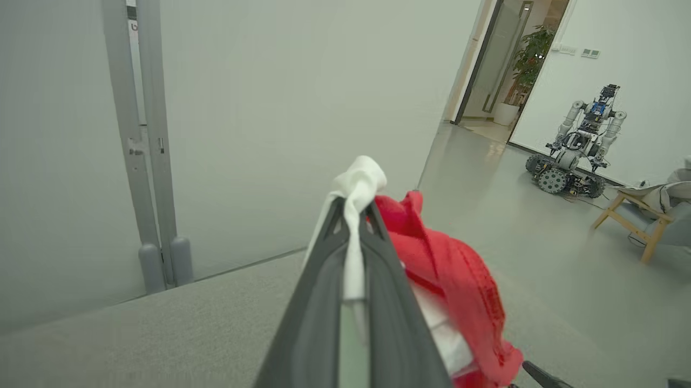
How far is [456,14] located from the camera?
846 millimetres

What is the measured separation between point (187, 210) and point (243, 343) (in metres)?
0.422

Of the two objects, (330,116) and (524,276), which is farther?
(524,276)

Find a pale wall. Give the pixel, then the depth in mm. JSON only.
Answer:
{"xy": [280, 107], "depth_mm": 653}

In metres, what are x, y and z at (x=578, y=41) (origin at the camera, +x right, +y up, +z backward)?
(2.545, 1.580, -2.737)

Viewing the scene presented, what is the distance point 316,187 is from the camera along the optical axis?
85.9 cm

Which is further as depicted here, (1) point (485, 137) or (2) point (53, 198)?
(1) point (485, 137)

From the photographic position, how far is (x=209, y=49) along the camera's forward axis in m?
0.507

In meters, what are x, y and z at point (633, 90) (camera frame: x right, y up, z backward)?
(2.746, 0.919, -2.354)

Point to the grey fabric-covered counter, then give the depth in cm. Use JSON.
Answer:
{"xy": [135, 334], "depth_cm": 32.0}

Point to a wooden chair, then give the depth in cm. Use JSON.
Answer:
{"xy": [637, 221], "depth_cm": 152.9}

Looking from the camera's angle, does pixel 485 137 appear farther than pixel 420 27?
Yes

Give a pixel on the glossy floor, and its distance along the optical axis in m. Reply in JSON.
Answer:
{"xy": [539, 242], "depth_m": 1.583}

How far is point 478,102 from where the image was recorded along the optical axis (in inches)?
155.69

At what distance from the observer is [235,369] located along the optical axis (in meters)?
0.306

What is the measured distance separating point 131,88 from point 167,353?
17.61 inches

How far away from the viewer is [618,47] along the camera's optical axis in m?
2.438

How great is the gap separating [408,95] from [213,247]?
0.780 metres

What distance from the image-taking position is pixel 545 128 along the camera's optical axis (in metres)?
3.065

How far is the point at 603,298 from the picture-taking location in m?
1.228

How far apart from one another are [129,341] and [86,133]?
0.377 m

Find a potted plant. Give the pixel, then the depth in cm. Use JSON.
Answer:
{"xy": [529, 60], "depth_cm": 367.8}
